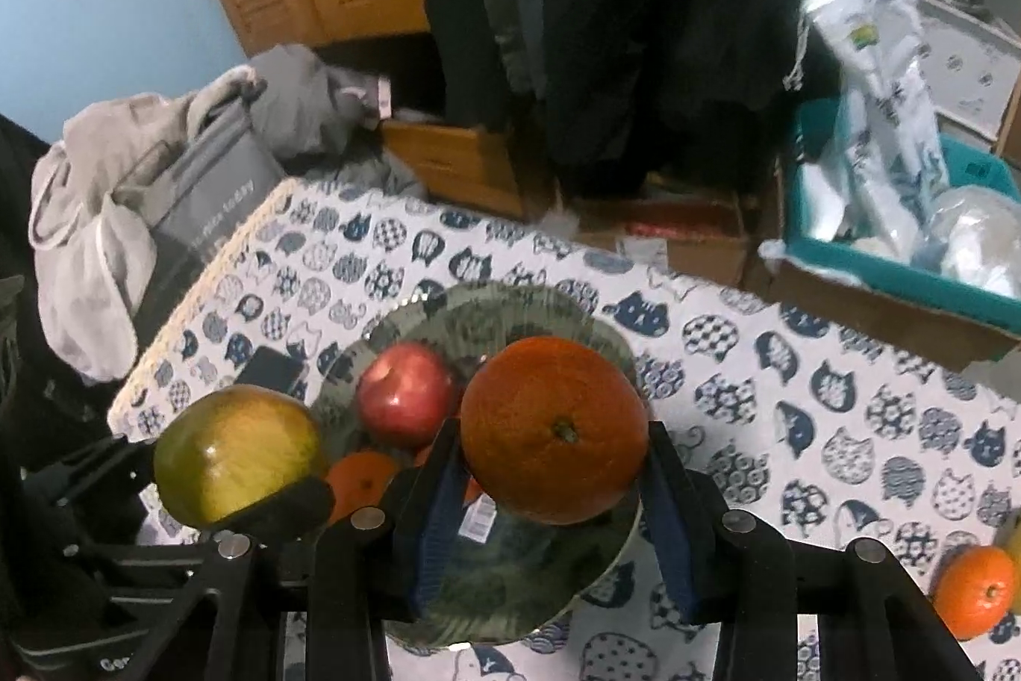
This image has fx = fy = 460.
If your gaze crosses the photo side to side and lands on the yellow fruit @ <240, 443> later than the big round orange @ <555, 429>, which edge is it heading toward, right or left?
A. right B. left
B. left
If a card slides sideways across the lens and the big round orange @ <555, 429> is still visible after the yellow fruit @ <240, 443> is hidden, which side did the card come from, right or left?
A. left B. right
A. left
